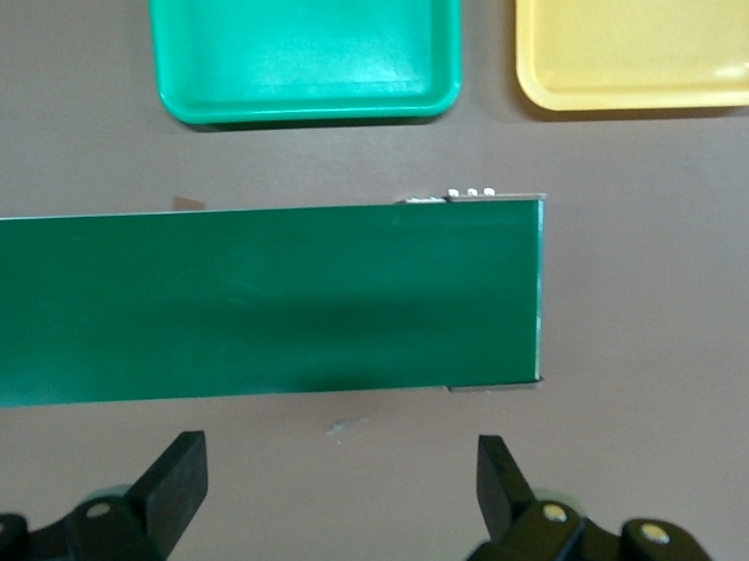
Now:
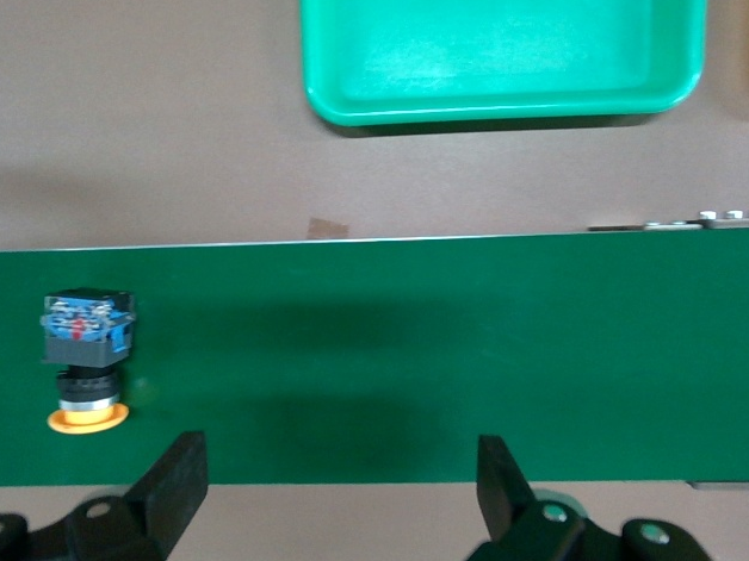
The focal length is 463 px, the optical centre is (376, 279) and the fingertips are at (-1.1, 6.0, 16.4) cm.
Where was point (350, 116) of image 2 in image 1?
[195, 116]
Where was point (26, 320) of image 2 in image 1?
out of view
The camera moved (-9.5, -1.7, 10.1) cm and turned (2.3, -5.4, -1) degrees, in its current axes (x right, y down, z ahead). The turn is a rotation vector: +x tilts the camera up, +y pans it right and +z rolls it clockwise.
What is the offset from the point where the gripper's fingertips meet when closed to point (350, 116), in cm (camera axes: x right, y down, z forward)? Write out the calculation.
Same point in image 1: (195, 116)
Lens distortion: small
Corrected for the turn = (195, 116) rotated by (-2.3, 5.4, 1) degrees = (248, 139)
Parallax in x = 248 − 350 = -102 px
Pixels from centre = 248 − 376 = -128 px
Depth = (focal length × move right − pixels from centre × move ahead) ÷ parallax = (463 × (-9.5) − (-128) × 10.1) ÷ (-102) = (-4398.5 − (-1292.8)) ÷ (-102) = -3105.7 ÷ (-102) = 30.4 cm
Right of the camera = (x − centre x) × depth ÷ focal length = (350 − 376) × 30.4 ÷ 463 = -1.7 cm
Down from the camera = (y − centre y) × depth ÷ focal length = (116 − 279) × 30.4 ÷ 463 = -10.7 cm
Offset = (right, down, depth) − fingertips = (-1.7, -10.7, 30.4) − (-1.1, 6.0, 16.4) = (-0.6, -16.7, 14.0) cm
Between the fingers? no
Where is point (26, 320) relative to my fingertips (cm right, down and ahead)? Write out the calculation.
Same point in image 1: out of view, so can't triangulate
Estimated depth ≈ 27.8 cm
Right of the camera ≈ -21.3 cm
Down from the camera ≈ 2.5 cm
Offset = (right, down, depth) − fingertips = (-21.3, 2.5, 27.8) − (-1.1, 6.0, 16.4) = (-20.2, -3.5, 11.4) cm
Between the fingers? no
